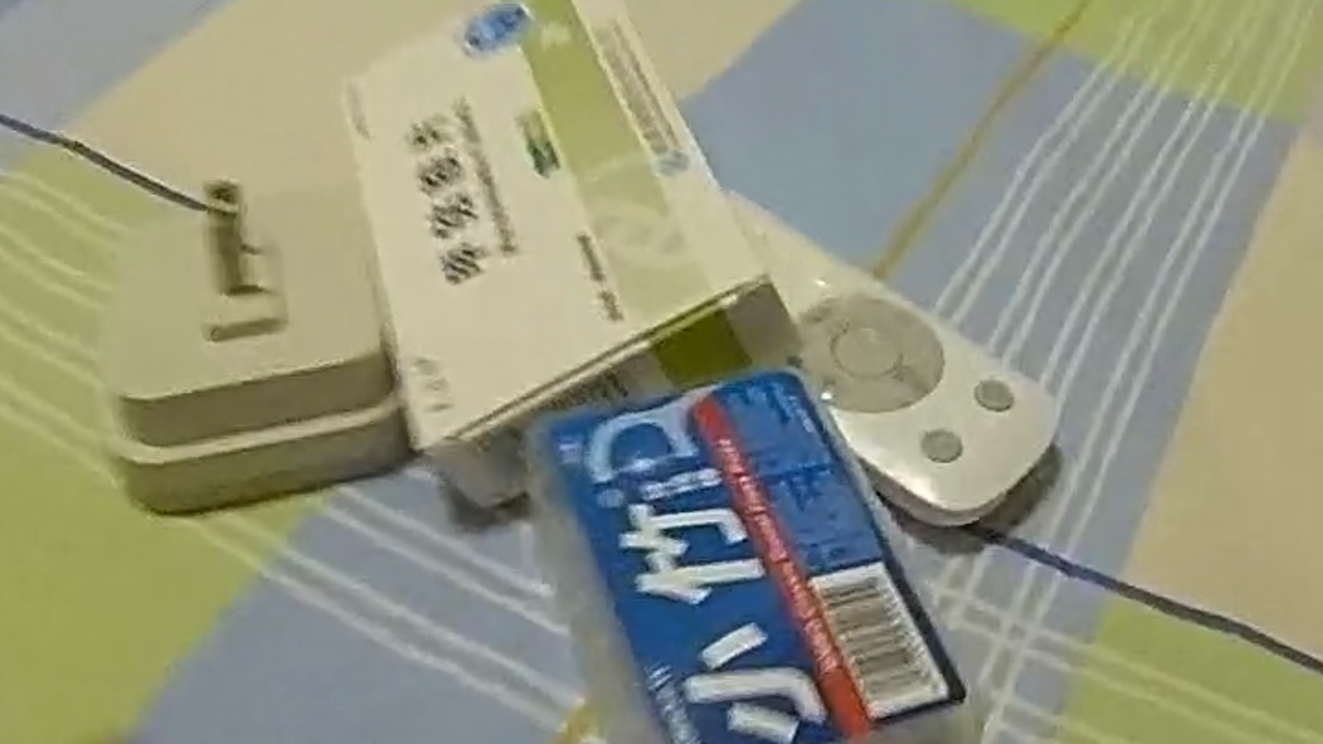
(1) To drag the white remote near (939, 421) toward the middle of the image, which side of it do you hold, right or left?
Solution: Left
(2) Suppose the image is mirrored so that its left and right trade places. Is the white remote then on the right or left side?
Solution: Left
